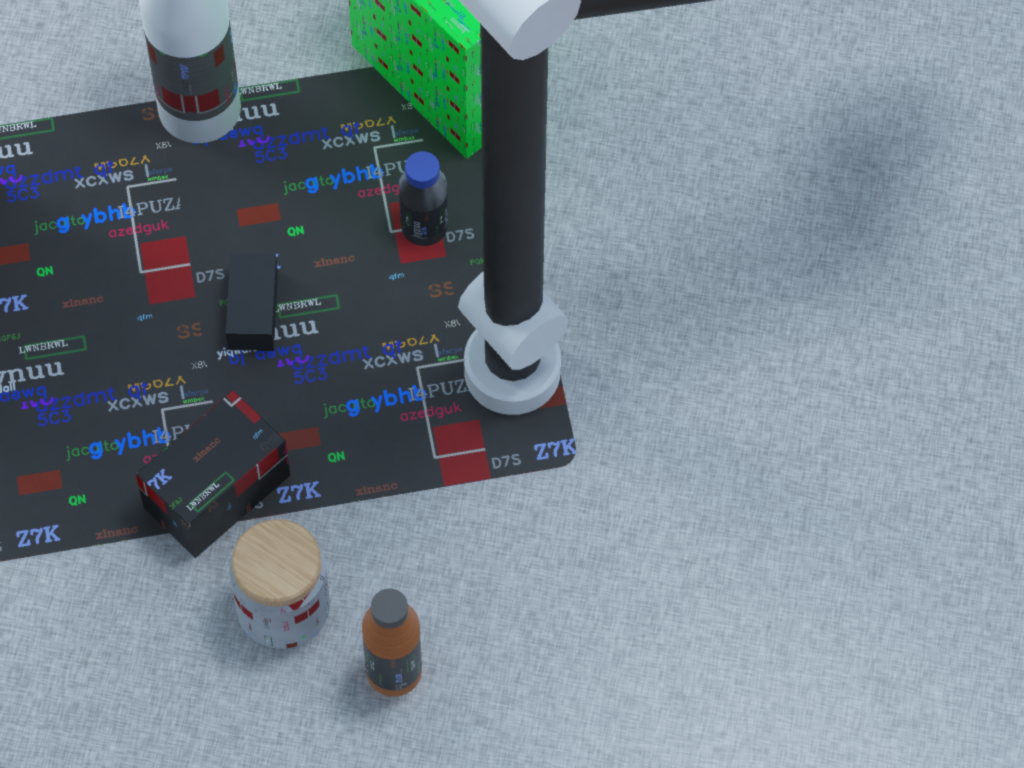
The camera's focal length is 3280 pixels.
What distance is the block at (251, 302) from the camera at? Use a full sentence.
The distance between the camera and the block at (251, 302) comes out to 2.90 metres.
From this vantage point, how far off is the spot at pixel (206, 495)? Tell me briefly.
The depth at the spot at pixel (206, 495) is 2.78 metres.
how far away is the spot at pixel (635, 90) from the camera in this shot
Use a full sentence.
The camera sees the spot at pixel (635, 90) at a depth of 3.04 metres.
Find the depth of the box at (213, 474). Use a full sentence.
The photo places the box at (213, 474) at a depth of 2.79 metres.
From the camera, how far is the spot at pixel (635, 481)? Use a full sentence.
The spot at pixel (635, 481) has a depth from the camera of 2.87 metres.
